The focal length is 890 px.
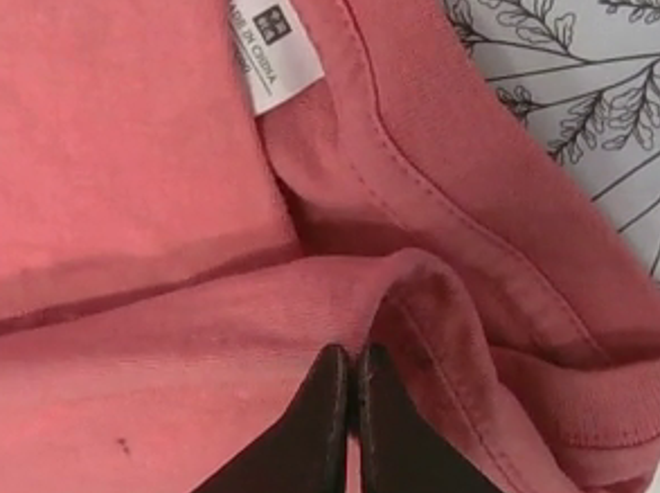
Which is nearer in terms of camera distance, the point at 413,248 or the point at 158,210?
the point at 413,248

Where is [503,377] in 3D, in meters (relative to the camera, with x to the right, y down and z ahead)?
(0.034, 0.026, 0.172)

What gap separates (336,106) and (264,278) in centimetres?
3.5

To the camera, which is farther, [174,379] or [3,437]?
[3,437]

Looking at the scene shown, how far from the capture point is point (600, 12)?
0.141 meters

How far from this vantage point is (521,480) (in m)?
0.164

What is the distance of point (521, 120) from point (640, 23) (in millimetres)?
26

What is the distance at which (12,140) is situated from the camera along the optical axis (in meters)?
0.190

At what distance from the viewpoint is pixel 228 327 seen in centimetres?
17.1

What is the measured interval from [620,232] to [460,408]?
0.043m

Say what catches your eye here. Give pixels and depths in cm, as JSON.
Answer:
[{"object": "label", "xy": [271, 30], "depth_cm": 15.7}]

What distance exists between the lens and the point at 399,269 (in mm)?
156

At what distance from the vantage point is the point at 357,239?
17.0cm

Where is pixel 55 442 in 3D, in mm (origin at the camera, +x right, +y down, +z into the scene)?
(-67, 48, 218)

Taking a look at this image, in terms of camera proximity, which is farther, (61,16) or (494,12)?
(61,16)

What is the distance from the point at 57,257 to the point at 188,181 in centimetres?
4.7

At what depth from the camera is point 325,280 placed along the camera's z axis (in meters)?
0.157

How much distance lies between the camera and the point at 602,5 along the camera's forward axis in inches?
5.54
